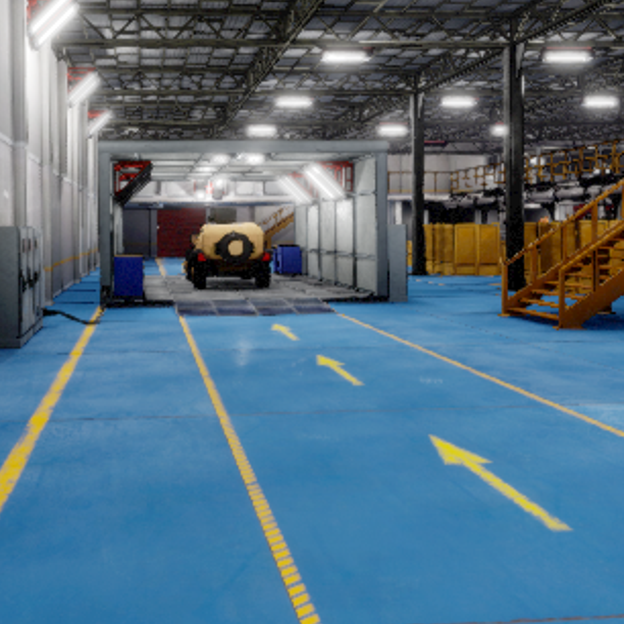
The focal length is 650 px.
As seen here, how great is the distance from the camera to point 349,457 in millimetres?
6338

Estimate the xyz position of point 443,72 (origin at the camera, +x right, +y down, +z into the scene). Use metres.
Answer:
(5.67, -10.82, 29.73)

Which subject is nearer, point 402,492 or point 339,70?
point 402,492

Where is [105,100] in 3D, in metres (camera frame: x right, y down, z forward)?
(-11.03, -11.27, 32.39)

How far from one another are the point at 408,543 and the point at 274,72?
26151 millimetres

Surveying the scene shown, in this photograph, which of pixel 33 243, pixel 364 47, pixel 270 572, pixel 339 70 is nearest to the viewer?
pixel 270 572

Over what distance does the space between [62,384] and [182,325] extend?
5713 millimetres

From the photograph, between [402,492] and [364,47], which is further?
[364,47]

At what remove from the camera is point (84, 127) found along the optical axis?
28330 mm

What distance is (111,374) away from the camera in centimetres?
934

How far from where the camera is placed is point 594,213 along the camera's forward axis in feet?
55.3

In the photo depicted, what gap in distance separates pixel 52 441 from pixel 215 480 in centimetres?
190

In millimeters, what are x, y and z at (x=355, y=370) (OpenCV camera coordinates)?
(552, 802, 10130)

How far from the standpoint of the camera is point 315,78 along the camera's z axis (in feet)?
99.1

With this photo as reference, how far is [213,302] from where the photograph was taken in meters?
17.3

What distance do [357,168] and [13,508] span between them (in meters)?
16.7

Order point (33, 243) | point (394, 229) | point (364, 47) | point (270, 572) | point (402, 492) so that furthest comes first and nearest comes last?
point (364, 47)
point (394, 229)
point (33, 243)
point (402, 492)
point (270, 572)

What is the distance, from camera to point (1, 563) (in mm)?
4038

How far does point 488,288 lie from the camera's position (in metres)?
23.9

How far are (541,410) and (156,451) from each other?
4.48 m

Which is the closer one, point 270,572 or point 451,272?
point 270,572

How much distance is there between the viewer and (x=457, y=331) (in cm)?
1410

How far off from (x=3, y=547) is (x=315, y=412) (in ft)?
13.4
